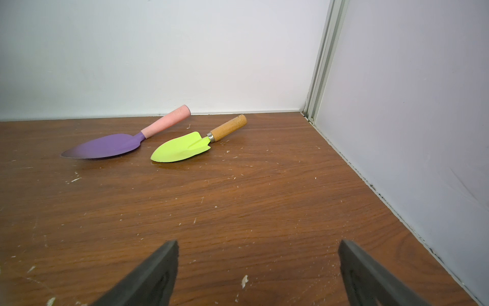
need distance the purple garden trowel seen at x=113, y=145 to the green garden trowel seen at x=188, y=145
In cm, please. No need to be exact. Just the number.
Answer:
14
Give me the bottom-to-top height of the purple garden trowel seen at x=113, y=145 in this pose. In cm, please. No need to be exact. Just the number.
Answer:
3
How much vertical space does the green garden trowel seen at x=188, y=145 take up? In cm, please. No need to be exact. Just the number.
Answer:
3
